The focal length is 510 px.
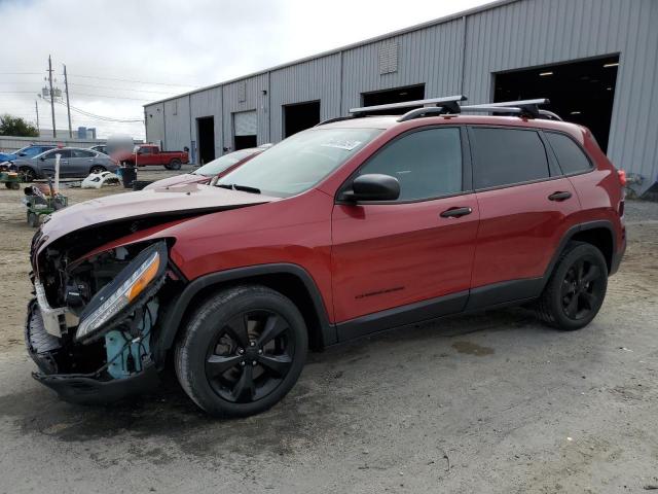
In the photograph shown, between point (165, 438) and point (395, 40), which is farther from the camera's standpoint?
point (395, 40)

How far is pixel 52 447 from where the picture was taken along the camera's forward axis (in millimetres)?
2682

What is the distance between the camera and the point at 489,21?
16.2 meters

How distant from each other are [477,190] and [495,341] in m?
1.34

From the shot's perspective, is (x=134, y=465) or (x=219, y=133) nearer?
(x=134, y=465)

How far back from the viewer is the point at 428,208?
3422mm

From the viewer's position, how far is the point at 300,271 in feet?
9.62

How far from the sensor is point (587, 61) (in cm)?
1445

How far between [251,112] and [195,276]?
99.8ft

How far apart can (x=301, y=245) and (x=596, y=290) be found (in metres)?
2.99

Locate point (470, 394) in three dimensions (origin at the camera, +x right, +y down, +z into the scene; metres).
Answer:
(0.91, 0.95, 3.31)

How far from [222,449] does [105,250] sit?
1.21 meters

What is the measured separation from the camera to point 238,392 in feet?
9.43

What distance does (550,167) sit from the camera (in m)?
4.17

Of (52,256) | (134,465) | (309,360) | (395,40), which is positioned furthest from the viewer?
(395,40)

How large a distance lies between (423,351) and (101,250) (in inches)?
96.8

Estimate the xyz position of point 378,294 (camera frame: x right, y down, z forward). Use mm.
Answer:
(315, 302, 3242)

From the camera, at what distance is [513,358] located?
3.89 meters

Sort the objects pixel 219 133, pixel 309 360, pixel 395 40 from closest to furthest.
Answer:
pixel 309 360 → pixel 395 40 → pixel 219 133

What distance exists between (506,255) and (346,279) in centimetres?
141

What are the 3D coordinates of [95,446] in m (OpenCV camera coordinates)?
(-1.22, 1.04, 2.69)

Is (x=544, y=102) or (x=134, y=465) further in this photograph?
(x=544, y=102)

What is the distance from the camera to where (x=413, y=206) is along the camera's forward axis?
337 centimetres
